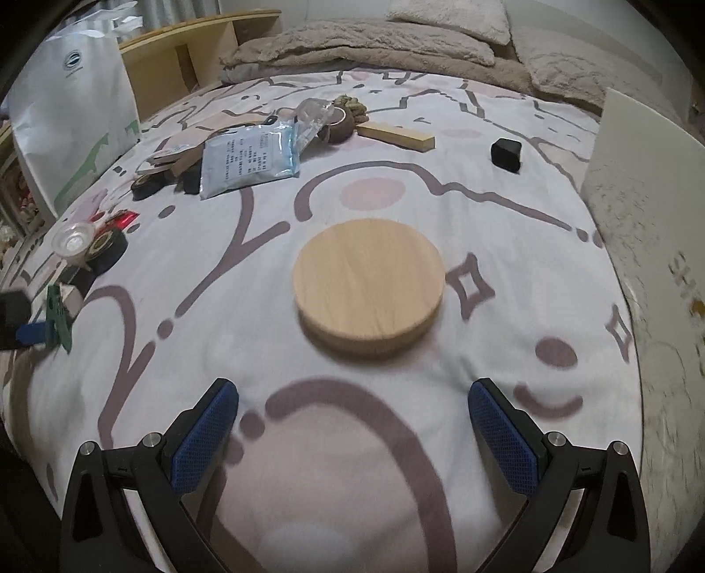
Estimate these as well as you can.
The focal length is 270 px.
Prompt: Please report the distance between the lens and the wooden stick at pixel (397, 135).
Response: Roughly 0.215 meters.

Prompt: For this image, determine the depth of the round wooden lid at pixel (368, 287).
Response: Approximately 0.110 meters.

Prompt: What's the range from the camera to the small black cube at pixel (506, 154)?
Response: 0.181 meters.

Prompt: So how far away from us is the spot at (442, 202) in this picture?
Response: Estimated at 0.160 meters.

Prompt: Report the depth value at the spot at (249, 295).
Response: Approximately 0.132 meters.

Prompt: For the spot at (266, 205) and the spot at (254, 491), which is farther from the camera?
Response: The farther one is the spot at (266, 205).

